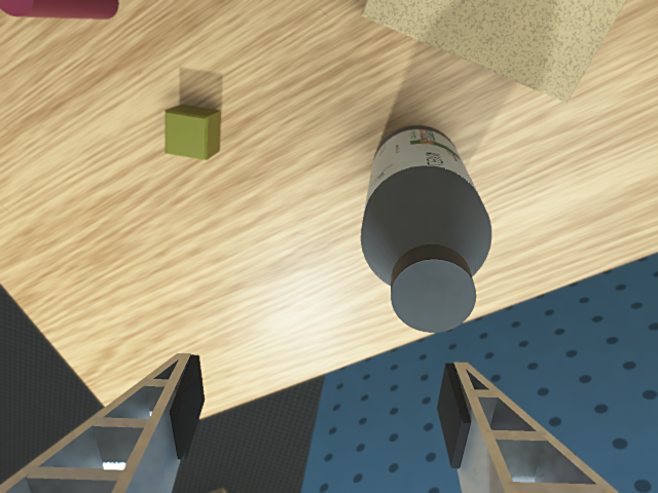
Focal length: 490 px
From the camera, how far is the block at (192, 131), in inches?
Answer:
12.4 inches
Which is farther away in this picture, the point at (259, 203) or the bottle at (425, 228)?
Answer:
the point at (259, 203)
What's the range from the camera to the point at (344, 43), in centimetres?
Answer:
30.8 centimetres
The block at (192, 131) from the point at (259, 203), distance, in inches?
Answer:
2.8 inches
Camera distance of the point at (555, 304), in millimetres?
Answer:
804 millimetres
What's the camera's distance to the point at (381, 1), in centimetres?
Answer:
25.1 centimetres
